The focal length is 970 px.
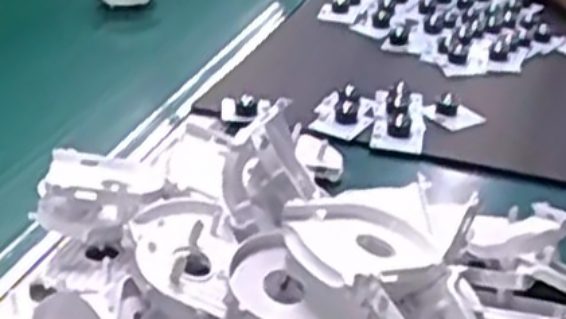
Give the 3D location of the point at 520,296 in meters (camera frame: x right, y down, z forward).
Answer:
(0.150, 0.086, 0.615)

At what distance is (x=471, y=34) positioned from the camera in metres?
1.015

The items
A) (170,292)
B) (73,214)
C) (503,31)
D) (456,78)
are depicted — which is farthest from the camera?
(503,31)

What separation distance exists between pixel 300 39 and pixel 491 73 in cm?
19.8

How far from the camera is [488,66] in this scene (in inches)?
39.05

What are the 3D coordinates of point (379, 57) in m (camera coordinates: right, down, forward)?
(0.100, -0.105, 0.997)

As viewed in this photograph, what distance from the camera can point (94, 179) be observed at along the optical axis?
26.18 inches

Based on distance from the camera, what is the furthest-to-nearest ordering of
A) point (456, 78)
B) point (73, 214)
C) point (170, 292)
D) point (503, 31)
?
point (503, 31), point (456, 78), point (73, 214), point (170, 292)

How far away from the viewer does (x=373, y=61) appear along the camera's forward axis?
3.239ft

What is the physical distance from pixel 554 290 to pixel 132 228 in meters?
0.263

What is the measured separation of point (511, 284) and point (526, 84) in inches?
15.39

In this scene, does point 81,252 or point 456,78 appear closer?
point 81,252

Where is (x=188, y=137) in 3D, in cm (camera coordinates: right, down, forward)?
(-6.6, -1.5, 67.4)

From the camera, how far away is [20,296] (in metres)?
0.627

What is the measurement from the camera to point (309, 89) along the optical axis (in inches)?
36.11

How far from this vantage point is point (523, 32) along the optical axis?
1.016 metres

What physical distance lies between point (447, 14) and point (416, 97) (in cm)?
21.7

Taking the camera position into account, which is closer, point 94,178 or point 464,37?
point 94,178

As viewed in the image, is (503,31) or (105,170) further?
(503,31)

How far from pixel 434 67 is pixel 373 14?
0.436 feet

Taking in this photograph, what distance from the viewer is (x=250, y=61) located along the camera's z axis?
958 mm

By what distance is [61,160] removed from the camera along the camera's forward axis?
67.2cm

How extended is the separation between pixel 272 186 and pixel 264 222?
0.022 metres
